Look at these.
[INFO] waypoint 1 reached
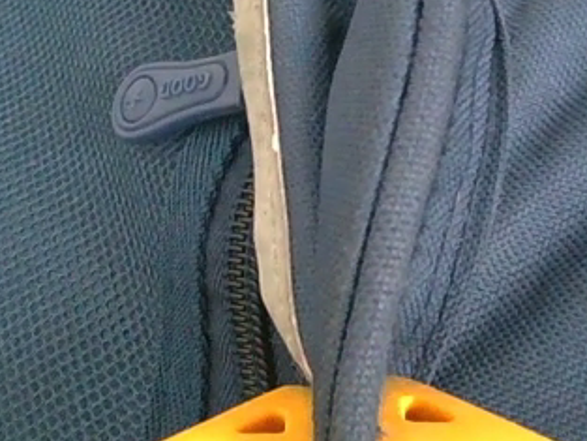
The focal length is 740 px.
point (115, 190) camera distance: 13.0 centimeters
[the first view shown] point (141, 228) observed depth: 12.7 centimeters
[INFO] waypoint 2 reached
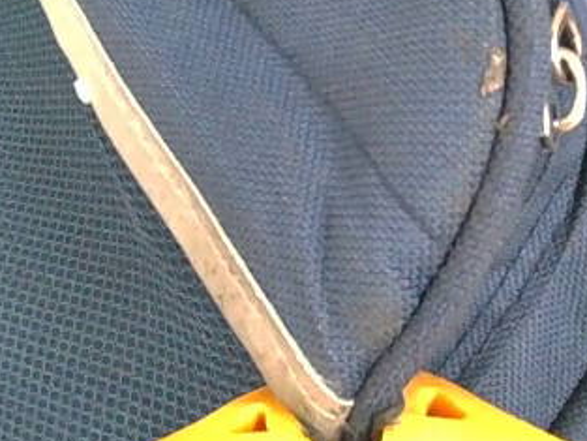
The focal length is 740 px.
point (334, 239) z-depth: 9.0 centimeters
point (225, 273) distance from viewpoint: 9.1 centimeters
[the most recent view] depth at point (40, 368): 11.8 centimeters
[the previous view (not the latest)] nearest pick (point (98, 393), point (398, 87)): Point (398, 87)
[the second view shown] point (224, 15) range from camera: 10.6 centimeters
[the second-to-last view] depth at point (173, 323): 12.2 centimeters
